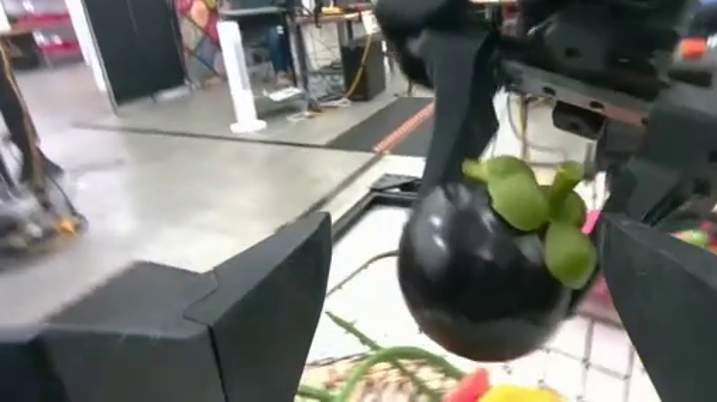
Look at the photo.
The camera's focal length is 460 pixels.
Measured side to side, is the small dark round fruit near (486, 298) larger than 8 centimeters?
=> nope
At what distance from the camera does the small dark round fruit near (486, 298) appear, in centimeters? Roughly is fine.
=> 13 centimeters
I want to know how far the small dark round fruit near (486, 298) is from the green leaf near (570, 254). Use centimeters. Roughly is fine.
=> 3 centimeters
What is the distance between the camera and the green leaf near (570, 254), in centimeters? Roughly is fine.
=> 14 centimeters
